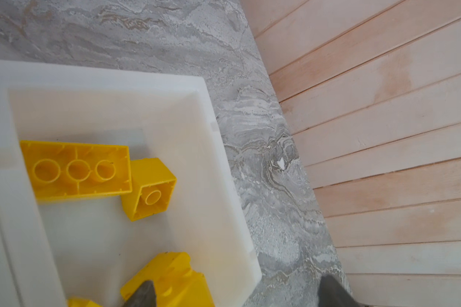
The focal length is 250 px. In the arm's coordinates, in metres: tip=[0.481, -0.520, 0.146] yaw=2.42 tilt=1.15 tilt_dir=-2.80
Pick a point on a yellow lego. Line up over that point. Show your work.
Yellow lego: at (147, 199)
Going straight down, the gripper lands at: (104, 289)
Gap right in the picture ≈ 0.014 m
Gap up in the picture ≈ 0.058 m
Picture right, in the arm's axes = (cos(yaw), sin(yaw)) = (cos(2.42), sin(2.42)) = (-0.751, 0.661)
Picture up, in the arm's axes = (-sin(yaw), cos(yaw)) = (-0.661, -0.751)
Move = gap right · picture right + gap up · picture up = 0.014 · (-0.751, 0.661) + 0.058 · (-0.661, -0.751) = (-0.049, -0.034) m
Goal = tip + move = (0.481, -0.520) + (-0.049, -0.034) = (0.432, -0.554) m
Length of the move = √((-0.049)² + (-0.034)²) = 0.060 m
Lined up before moving (within 0.02 m)? 0.060 ≥ 0.02, so no
